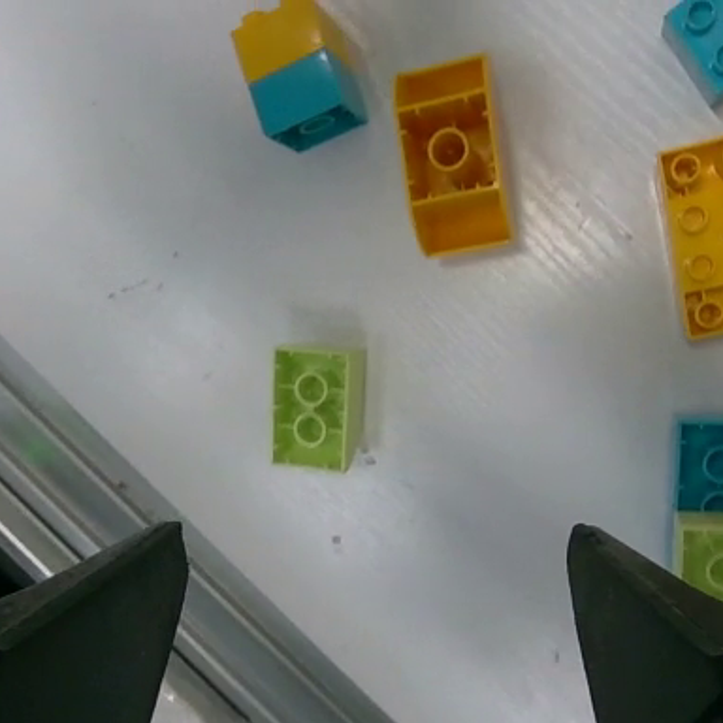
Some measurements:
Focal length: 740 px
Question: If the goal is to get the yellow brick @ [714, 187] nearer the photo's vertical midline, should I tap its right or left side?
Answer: Right

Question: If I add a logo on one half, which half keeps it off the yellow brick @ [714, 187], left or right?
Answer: Left

